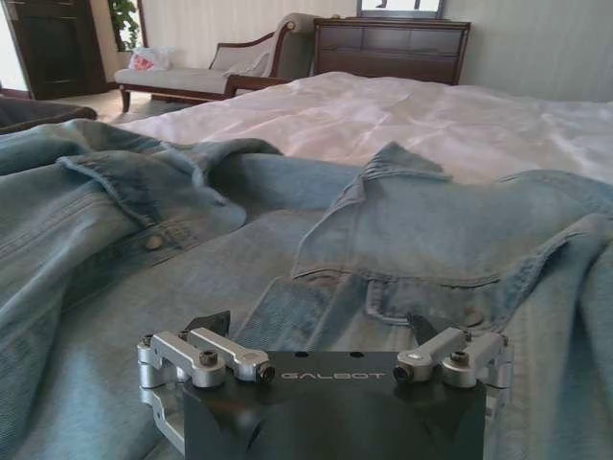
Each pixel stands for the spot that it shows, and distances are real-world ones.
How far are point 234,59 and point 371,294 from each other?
380.5cm

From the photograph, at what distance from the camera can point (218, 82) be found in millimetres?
3109

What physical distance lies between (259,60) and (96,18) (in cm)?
258.4

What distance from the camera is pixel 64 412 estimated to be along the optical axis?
0.21 meters

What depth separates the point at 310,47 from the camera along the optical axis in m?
3.16

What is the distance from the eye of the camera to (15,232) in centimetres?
28.0

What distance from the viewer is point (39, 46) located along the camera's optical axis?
149.41 inches

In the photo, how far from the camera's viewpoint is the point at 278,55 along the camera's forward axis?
9.330 ft

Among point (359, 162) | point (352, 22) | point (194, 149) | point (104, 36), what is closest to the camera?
point (194, 149)

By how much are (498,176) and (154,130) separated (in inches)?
23.10

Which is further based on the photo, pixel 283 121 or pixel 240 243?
pixel 283 121

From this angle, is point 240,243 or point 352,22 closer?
point 240,243

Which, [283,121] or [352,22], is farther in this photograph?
[352,22]

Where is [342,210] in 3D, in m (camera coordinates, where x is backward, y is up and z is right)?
(-0.367, 0.022, 0.039)

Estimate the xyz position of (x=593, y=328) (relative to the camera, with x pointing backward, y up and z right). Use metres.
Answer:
(-0.200, -0.052, 0.157)

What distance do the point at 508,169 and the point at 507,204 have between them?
30.2cm

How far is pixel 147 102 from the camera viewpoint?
13.218 ft

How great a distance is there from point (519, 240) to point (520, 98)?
1295 millimetres

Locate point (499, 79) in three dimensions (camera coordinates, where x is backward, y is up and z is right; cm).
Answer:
(-298.0, 123.2, 158.0)

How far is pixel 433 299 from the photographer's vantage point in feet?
0.96

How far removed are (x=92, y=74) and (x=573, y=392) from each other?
525.0 centimetres

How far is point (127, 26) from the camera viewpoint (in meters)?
4.87

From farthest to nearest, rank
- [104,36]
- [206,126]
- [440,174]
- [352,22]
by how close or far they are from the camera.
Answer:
[104,36] → [352,22] → [206,126] → [440,174]
